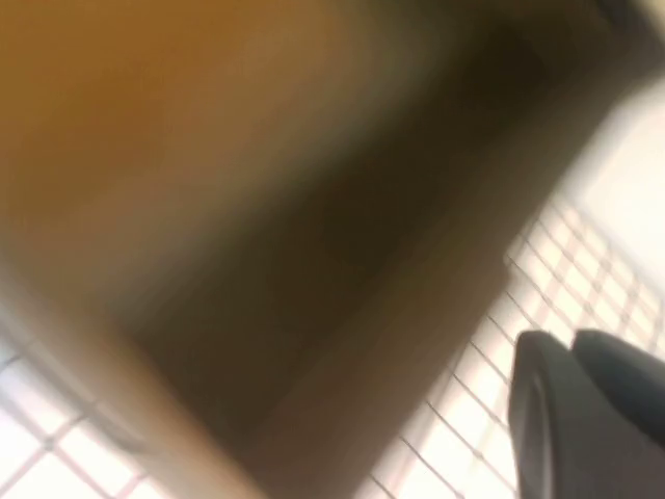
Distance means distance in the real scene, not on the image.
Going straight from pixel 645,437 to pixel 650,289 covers 29.2 inches.
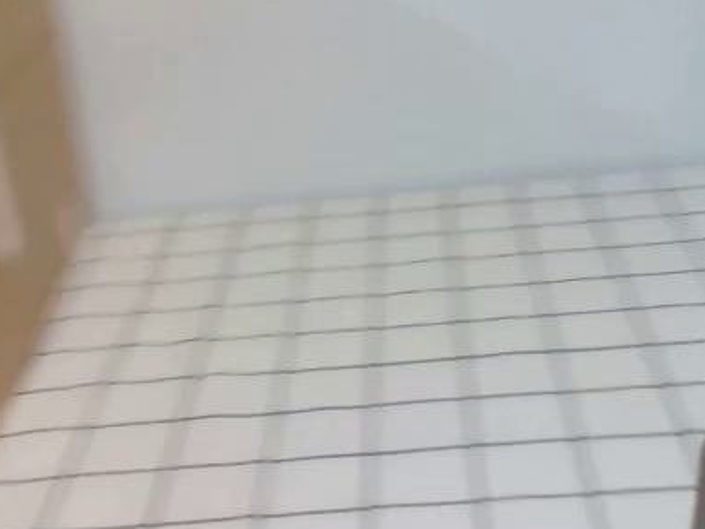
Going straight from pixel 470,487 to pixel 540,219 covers 10.9 inches.
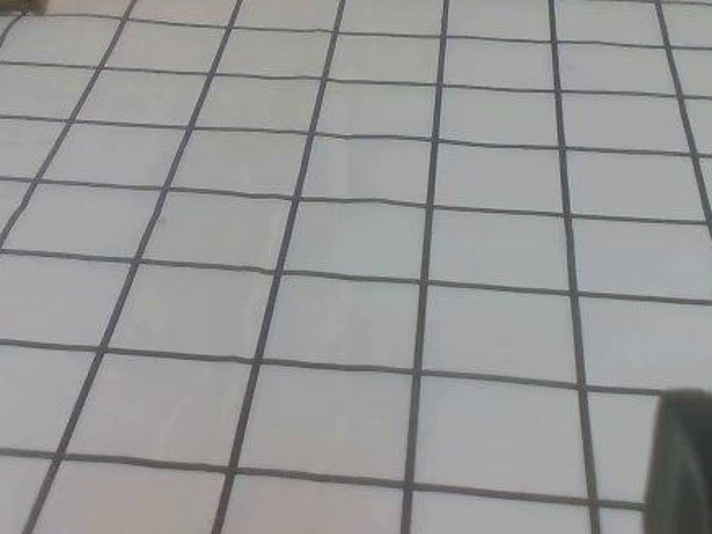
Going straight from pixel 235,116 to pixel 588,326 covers 6.5 inches.
